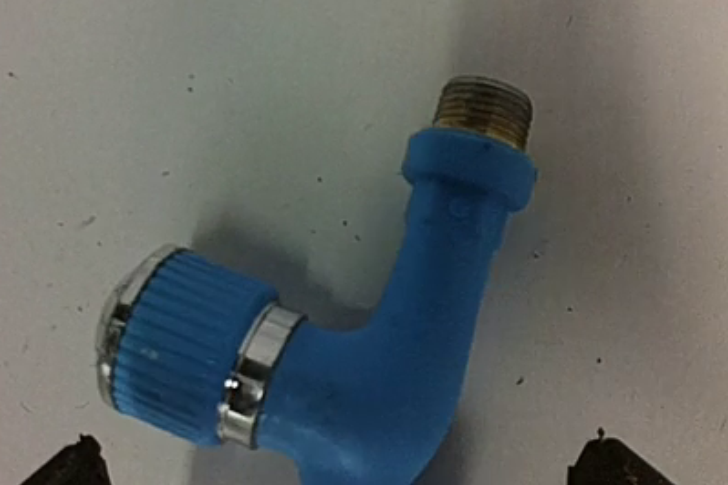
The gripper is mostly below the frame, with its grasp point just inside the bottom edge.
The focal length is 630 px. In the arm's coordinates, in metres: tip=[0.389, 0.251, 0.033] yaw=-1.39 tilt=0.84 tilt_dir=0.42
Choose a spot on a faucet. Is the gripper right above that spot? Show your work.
Faucet: at (203, 358)
Spot straight below the gripper: (372, 471)
Offset right in the image ~ -0.028 m
Offset up in the image ~ 0.020 m
Image right, in the arm's axes = (cos(yaw), sin(yaw)) = (cos(-1.39), sin(-1.39)) = (0.180, -0.984)
Image up, in the arm's axes = (-sin(yaw), cos(yaw)) = (0.984, 0.180)
Move = offset right * image right + offset up * image up = -0.028 * (0.180, -0.984) + 0.020 * (0.984, 0.180) = (0.015, 0.031) m
New position = tip + move = (0.389, 0.251) + (0.015, 0.031) = (0.404, 0.282) m
Length of the move = sqrt(0.015**2 + 0.031**2) = 0.034 m
Lined up (within 0.02 m)? 0.034 >= 0.02, so no
